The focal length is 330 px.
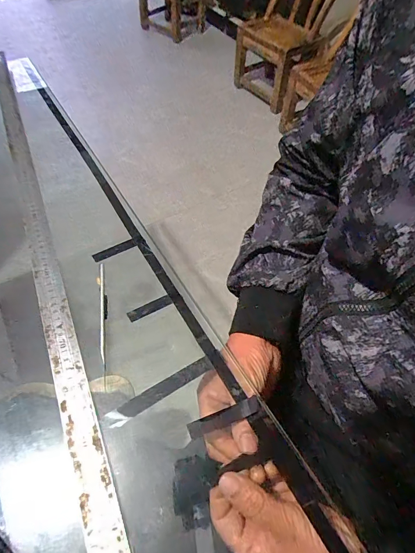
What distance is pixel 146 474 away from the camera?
11.14 inches

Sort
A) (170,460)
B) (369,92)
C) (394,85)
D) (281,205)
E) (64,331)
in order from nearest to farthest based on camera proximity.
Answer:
(394,85), (369,92), (170,460), (64,331), (281,205)

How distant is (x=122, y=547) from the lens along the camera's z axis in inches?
9.87

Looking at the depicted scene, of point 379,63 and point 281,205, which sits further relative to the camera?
point 281,205

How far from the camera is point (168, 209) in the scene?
152.9cm

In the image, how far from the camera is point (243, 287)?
1.336 ft

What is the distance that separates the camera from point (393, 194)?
0.23 metres

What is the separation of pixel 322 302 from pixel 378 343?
0.07 metres

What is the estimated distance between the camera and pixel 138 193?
1.51 metres

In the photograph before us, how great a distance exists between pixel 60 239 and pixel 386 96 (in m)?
1.22

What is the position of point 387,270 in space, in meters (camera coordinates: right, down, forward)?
(0.129, -0.004, 0.239)

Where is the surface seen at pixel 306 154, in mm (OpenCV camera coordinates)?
(116, -142, 389)

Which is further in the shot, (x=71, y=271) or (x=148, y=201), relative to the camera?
(x=148, y=201)

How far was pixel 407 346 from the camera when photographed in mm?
248

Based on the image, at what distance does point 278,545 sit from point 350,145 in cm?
34.1

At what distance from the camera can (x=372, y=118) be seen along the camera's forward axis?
25.5 cm

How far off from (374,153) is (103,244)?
1206mm

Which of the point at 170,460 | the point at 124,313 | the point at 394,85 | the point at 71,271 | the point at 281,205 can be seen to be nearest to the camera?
the point at 394,85

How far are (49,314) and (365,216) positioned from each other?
0.32 meters

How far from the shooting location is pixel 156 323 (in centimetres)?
116.2

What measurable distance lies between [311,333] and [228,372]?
97 millimetres

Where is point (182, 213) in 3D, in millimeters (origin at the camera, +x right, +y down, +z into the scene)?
(-115, -287, 1521)

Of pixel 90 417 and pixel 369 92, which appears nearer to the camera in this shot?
pixel 369 92
